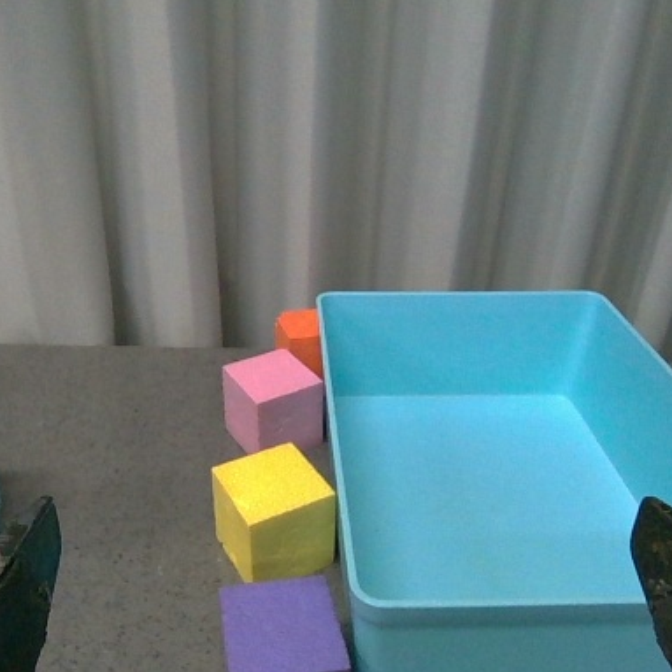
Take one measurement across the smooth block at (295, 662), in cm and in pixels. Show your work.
Physical span ≈ 5.9 cm
Edge pixels: (226, 669), (348, 657)
Apparent span = sqrt((348 - 226)^2 + (669 - 657)^2) = 123 px
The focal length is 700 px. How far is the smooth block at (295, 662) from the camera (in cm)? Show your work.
Distance = focal length * physical span / apparent span = 700 * 5.9 / 123 = 33.6 cm
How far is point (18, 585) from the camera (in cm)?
8.4
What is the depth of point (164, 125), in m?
0.62
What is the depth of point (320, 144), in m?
0.64
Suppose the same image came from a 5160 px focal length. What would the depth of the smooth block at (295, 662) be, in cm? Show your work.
Distance = focal length * physical span / apparent span = 5160 * 5.9 / 123 = 247.5 cm
